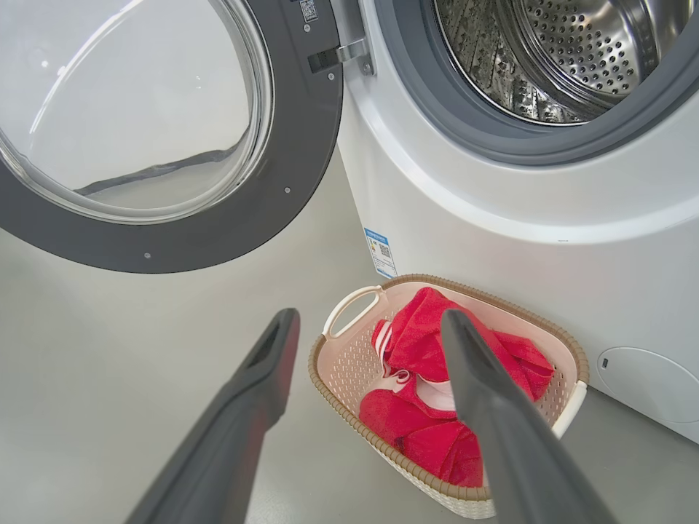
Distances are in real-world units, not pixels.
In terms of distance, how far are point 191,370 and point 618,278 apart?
2.132ft

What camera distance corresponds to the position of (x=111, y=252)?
0.43 meters

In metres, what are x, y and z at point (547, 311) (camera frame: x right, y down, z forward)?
(0.224, 0.056, 0.394)

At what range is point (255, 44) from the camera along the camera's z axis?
36.3 centimetres

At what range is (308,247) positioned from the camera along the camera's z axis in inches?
33.59

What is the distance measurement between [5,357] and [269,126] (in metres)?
0.94

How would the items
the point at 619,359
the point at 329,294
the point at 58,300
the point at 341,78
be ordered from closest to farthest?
1. the point at 619,359
2. the point at 341,78
3. the point at 329,294
4. the point at 58,300

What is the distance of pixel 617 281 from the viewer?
1.004 ft

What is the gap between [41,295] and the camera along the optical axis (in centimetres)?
105.2

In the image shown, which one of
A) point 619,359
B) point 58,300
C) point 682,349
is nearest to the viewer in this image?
point 682,349

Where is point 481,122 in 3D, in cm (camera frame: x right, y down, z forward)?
(14.3, -15.0, 37.7)

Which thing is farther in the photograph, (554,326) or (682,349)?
(554,326)

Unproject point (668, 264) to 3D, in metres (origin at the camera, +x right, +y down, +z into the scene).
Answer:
(0.249, 0.002, 0.264)

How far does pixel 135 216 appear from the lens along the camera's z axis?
41.4 centimetres

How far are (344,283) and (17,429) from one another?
0.66 metres

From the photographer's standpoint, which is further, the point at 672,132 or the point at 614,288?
the point at 614,288

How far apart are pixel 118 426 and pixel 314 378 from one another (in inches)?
16.23

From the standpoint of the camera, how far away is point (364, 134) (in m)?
0.48

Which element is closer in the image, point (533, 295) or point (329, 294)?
point (533, 295)

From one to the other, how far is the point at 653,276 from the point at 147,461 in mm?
656

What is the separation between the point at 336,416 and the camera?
1.613ft

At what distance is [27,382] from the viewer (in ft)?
2.46

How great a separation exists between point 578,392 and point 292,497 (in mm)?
336
